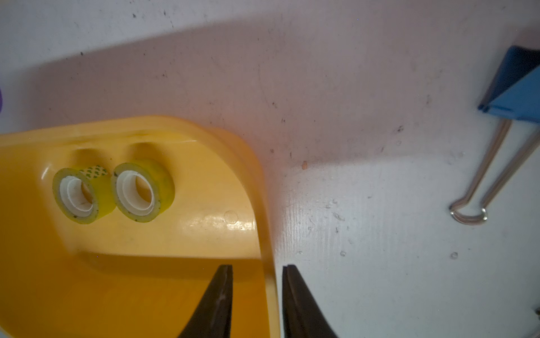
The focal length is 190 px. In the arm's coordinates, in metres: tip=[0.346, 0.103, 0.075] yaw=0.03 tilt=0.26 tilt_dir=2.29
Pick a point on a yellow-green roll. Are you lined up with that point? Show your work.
Yellow-green roll: pixel (141, 210)
Going straight down, the gripper lands at: (264, 274)
Error right in the picture ≈ -0.110 m
Error up in the picture ≈ 0.002 m
Picture right, in the arm's axes = (cos(yaw), sin(yaw)) = (cos(0.03), sin(0.03)) = (1.000, 0.030)
Picture up, in the arm's axes = (-sin(yaw), cos(yaw)) = (-0.030, 1.000)
Move = error right × picture right + error up × picture up = -0.110 × (1.000, 0.030) + 0.002 × (-0.030, 1.000) = (-0.110, -0.001) m
New position = tip + move = (0.346, 0.103) + (-0.110, -0.001) = (0.236, 0.102) m
Length of the move = √((-0.110)² + (-0.001)²) = 0.110 m
Lined up (within 0.02 m)? 0.110 ≥ 0.02, so no
